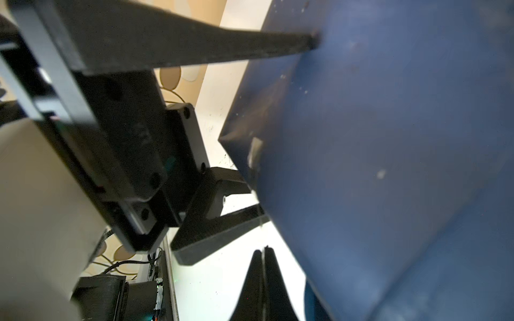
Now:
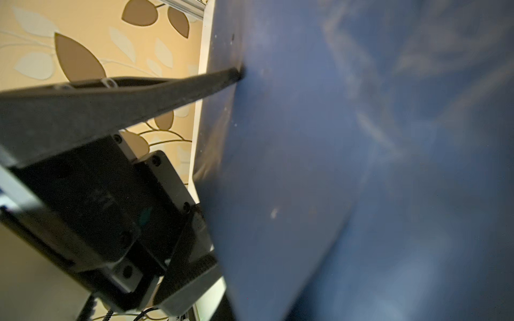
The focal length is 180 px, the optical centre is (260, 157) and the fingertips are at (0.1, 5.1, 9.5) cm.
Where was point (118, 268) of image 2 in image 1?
[137, 207]
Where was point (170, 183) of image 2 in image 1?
[193, 139]
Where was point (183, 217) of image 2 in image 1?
[199, 176]
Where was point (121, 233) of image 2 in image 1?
[152, 174]
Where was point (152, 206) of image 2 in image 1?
[175, 157]
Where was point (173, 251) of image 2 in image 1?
[188, 206]
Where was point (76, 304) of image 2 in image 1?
[96, 232]
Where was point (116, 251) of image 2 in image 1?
[147, 190]
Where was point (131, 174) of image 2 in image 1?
[162, 119]
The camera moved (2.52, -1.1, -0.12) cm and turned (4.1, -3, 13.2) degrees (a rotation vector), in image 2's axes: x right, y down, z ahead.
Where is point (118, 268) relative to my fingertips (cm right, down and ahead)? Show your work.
Match in image 1: (137, 207)
Lens distortion: small
With the camera's turn undone = (137, 207) rotated by (-4.1, 3, -13.2) degrees = (163, 245)
Disparity in x = 163 - 118 = 45 px
Pixels from centre = 163 - 260 = -97 px
Depth = (focal length * move right - pixels from centre * move ahead) / disparity = (180 * 2.52 - (-97) * (-0.12)) / 45 = (453.6 - 11.64) / 45 = 441.96 / 45 = 9.8 cm
Right of the camera: about -7.8 cm
Down from the camera: about 5.7 cm
Offset = (right, down, depth) - fingertips = (-7.8, 5.7, 9.8) - (0.1, 5.1, 9.5) = (-7.9, 0.6, 0.3) cm
Between the fingers? no
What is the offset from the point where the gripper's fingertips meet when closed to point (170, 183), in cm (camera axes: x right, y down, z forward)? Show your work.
Match in image 1: (193, 139)
Lens distortion: small
With the camera's turn undone = (193, 139) rotated by (-4.1, 3, -13.2) degrees = (203, 166)
Disparity in x = 203 - 170 = 33 px
Pixels from centre = 203 - 260 = -57 px
Depth = (focal length * move right - pixels from centre * move ahead) / disparity = (180 * 2.52 - (-57) * (-0.12)) / 33 = (453.6 - 6.84) / 33 = 446.76 / 33 = 13.5 cm
Right of the camera: about -6.7 cm
Down from the camera: about 1.8 cm
Offset = (right, down, depth) - fingertips = (-6.7, 1.8, 13.5) - (0.1, 5.1, 9.5) = (-6.8, -3.3, 4.0) cm
Between the fingers? no
